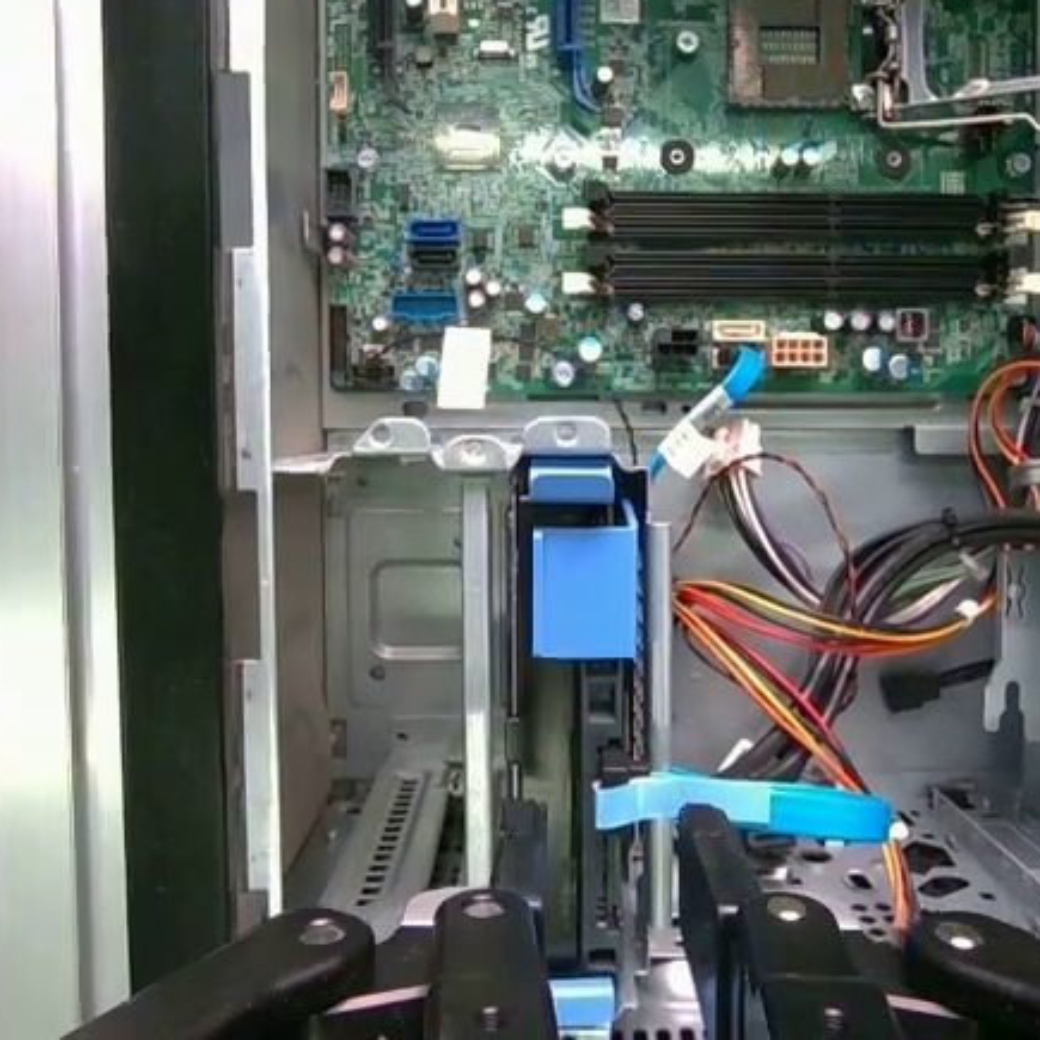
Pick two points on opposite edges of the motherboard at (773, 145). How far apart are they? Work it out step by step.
Real size ~ 24.3 cm
Edge pixels: (326, 145), (1034, 145)
Apparent size = 1034 - 326 = 708 px
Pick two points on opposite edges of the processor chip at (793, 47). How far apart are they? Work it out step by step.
Real size ~ 4.0 cm
Edge pixels: (730, 47), (847, 47)
Apparent size = 847 - 730 = 117 px
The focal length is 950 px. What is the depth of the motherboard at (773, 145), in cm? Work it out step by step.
Distance from the camera = focal length * real size / apparent size = 950 * 24.3 / 708 = 32.6 cm
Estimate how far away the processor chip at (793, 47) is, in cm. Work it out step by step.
Distance from the camera = focal length * real size / apparent size = 950 * 4.0 / 117 = 32.5 cm
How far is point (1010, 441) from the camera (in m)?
0.313
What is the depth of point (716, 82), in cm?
32.2
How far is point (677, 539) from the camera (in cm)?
33.9
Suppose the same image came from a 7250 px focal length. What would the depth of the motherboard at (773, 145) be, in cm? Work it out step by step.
Distance from the camera = focal length * real size / apparent size = 7250 * 24.3 / 708 = 248.8 cm
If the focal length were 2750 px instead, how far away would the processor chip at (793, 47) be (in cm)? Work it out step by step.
Distance from the camera = focal length * real size / apparent size = 2750 * 4.0 / 117 = 94.0 cm
